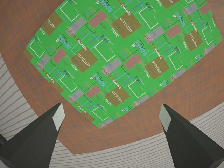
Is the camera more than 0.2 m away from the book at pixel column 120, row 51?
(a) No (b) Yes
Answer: a
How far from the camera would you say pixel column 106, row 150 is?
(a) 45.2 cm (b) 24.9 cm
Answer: b
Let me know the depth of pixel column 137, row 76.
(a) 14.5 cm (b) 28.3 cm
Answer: a
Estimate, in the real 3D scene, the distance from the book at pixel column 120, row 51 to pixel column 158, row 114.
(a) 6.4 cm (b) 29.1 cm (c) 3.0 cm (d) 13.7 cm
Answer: d
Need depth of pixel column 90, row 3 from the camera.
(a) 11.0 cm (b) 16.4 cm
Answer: a
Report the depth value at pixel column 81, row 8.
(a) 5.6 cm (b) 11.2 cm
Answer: b
